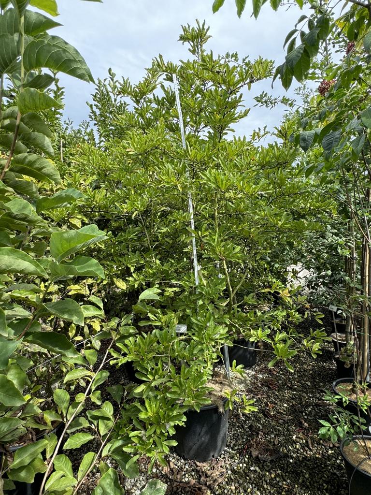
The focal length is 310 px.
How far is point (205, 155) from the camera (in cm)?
154.0
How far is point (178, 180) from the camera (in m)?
1.495
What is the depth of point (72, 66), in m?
0.766
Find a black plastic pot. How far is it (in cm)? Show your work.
Pixel: (202, 433)
Edge pixels: (183, 457), (226, 399)
Size in pixels = √((226 - 183)² + (457 - 399)²) = 72 px
Physical size ≈ 40.3 cm
Depth = focal length × physical size / size in pixels = 310 × 40.3 / 72 = 173.5 cm
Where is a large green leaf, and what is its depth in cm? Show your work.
Pixel: (56, 58)
Edge pixels: (25, 47), (91, 73)
Size in pixels = √((91 - 25)² + (73 - 47)²) = 71 px
Physical size ≈ 17.0 cm
Depth = focal length × physical size / size in pixels = 310 × 17.0 / 71 = 74.2 cm
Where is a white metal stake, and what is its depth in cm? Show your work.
Pixel: (190, 210)
Edge pixels: (172, 76), (227, 375)
Size in pixels = √((227 - 172)² + (375 - 76)²) = 304 px
Physical size ≈ 164.8 cm
Depth = focal length × physical size / size in pixels = 310 × 164.8 / 304 = 168.1 cm
